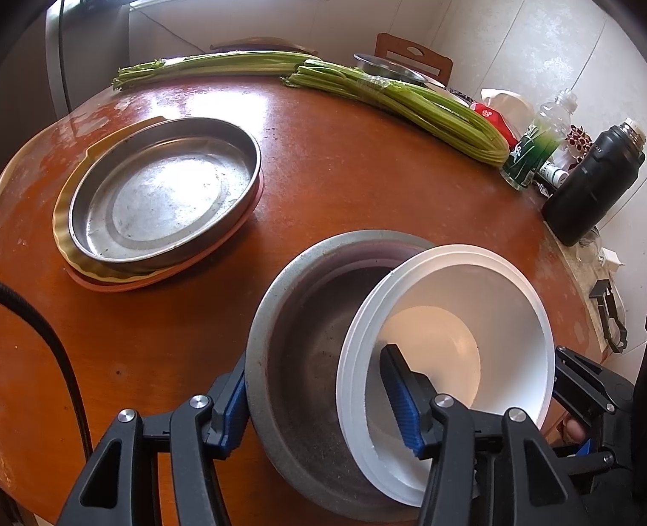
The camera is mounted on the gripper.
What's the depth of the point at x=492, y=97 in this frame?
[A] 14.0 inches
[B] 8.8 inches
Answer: [A]
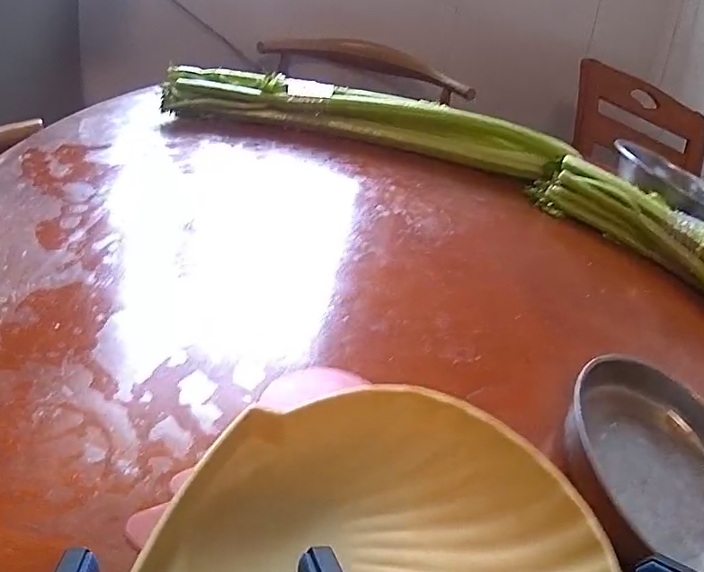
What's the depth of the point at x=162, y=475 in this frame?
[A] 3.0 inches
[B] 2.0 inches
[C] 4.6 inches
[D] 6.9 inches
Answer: [D]
